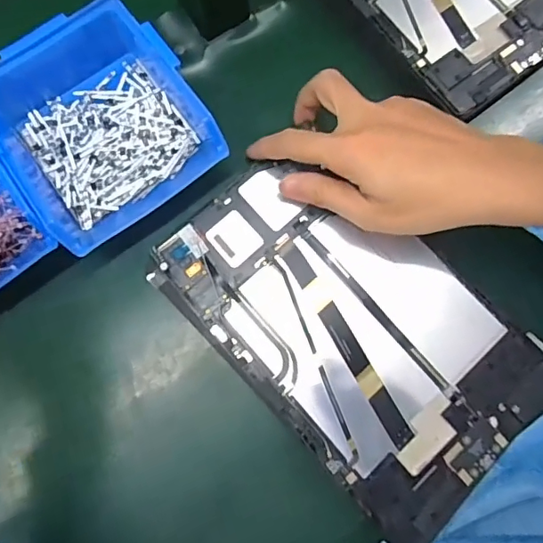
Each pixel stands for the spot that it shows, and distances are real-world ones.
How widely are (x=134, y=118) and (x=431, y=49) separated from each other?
0.227 m

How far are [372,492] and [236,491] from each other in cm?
8.5

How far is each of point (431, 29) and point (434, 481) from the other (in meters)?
0.307

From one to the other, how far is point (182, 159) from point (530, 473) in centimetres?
37.1

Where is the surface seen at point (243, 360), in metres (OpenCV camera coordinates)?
(-0.018, 0.056, 0.340)

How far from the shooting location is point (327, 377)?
34.0 centimetres

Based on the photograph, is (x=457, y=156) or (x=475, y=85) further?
(x=475, y=85)

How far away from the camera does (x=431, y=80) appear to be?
35.7cm

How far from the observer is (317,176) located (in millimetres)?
326

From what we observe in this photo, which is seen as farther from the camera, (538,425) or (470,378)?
(538,425)

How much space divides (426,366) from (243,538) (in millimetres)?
156

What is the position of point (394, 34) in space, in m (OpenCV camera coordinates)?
(0.092, -0.177, 0.361)

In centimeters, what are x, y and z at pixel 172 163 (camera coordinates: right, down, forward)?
(-7.2, -7.9, 36.6)

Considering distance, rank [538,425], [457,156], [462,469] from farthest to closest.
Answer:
1. [538,425]
2. [462,469]
3. [457,156]

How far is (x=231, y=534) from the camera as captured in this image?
1.127ft

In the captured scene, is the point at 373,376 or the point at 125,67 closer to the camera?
the point at 373,376

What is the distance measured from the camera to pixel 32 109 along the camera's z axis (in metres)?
0.372

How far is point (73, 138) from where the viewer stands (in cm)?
36.9

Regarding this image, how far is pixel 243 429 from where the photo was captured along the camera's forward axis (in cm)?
34.8

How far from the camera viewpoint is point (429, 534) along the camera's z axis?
0.321 meters

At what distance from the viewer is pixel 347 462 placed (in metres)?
0.332

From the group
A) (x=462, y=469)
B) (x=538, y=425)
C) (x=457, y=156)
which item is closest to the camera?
(x=457, y=156)

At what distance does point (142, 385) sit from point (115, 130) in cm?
18.3
